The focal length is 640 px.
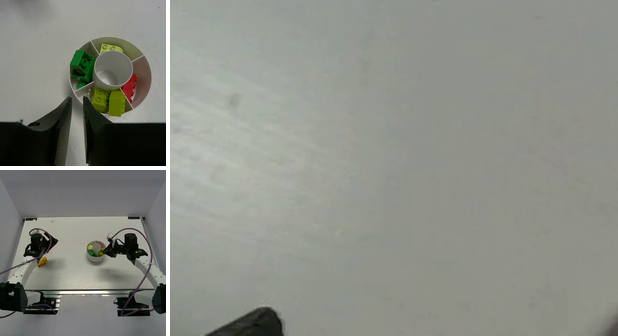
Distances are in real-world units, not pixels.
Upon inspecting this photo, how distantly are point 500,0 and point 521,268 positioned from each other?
151 millimetres

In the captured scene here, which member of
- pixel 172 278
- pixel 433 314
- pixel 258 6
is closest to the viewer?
pixel 172 278

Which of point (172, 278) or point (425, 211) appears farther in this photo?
point (425, 211)

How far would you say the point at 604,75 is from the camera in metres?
0.405

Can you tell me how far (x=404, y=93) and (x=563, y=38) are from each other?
4.73 inches

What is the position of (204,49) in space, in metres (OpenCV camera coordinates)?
(-0.076, -0.048, 0.282)

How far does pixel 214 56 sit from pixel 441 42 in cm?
11.7

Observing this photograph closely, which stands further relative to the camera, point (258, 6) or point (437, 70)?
point (437, 70)

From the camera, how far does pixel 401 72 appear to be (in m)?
0.329

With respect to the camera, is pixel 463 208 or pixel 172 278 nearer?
pixel 172 278

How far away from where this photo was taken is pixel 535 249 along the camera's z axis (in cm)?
37.0

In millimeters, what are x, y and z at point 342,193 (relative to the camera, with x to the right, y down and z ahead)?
(-23, 13, 309)

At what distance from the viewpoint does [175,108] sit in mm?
274

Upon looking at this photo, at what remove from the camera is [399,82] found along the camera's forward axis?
328 millimetres

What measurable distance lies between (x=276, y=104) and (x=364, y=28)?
0.059m

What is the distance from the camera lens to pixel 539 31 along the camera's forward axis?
37.8 centimetres

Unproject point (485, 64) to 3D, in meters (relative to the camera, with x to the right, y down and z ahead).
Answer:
(0.051, -0.056, 0.357)

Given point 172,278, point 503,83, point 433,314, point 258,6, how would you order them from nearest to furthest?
point 172,278
point 258,6
point 433,314
point 503,83

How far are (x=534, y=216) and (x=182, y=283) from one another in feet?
0.648

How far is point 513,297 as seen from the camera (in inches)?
14.14

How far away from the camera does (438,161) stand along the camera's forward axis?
0.337m

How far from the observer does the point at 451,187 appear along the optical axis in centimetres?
34.1

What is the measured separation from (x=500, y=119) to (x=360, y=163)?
9.1 centimetres
